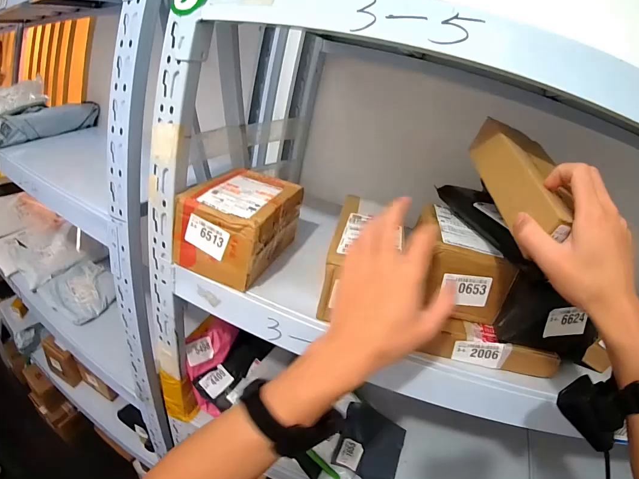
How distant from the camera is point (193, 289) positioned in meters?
0.479

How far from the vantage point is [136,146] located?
45.9cm

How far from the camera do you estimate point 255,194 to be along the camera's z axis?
48.4cm

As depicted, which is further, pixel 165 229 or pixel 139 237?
pixel 139 237

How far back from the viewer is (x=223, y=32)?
1.419 ft

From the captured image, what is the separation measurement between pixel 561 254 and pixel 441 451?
592 mm

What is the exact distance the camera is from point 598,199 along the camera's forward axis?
224mm

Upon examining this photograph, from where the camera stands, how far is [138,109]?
43.9 cm

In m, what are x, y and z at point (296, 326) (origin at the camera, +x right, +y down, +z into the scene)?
(-0.028, 0.102, 0.431)

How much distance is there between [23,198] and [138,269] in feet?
3.952

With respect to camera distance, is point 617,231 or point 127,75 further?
point 127,75

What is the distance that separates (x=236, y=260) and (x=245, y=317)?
7.5cm

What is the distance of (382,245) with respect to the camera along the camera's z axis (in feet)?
1.025

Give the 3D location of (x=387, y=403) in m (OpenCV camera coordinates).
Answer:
(0.143, 0.365, 0.754)

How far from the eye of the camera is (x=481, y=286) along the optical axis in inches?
15.38

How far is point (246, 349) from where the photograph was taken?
0.656m

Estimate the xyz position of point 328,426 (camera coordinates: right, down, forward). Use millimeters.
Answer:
(6, 180, 326)

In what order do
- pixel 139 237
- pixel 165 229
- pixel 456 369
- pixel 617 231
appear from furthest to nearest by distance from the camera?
1. pixel 139 237
2. pixel 165 229
3. pixel 456 369
4. pixel 617 231

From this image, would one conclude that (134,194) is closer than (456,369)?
No

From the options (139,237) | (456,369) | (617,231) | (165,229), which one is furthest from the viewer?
(139,237)

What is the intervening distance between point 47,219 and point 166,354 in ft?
3.750

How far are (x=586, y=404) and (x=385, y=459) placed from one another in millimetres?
484

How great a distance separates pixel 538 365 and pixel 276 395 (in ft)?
1.009
